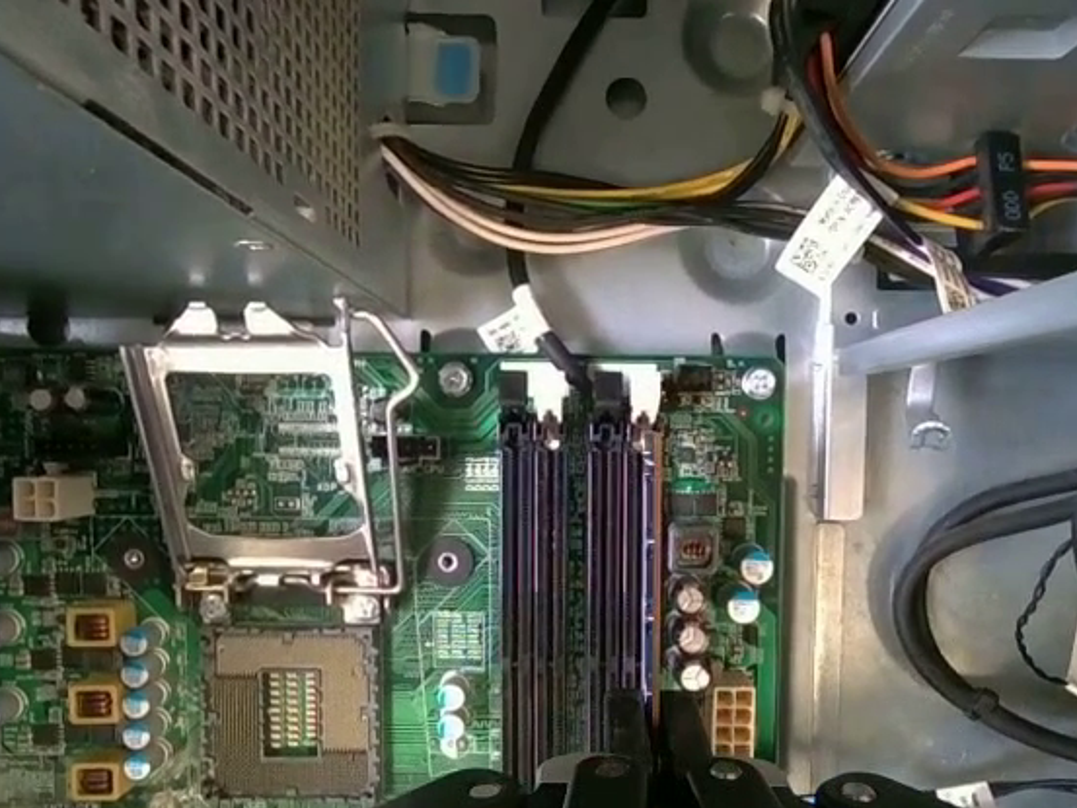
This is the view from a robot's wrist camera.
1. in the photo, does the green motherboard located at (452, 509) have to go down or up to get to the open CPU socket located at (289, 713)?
Down.
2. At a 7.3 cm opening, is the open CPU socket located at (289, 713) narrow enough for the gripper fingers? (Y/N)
Y.
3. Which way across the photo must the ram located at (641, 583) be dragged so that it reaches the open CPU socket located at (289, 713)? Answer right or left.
Left.
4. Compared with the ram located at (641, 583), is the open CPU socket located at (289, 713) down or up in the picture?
Down.
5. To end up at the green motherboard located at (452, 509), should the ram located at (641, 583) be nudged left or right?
Left.
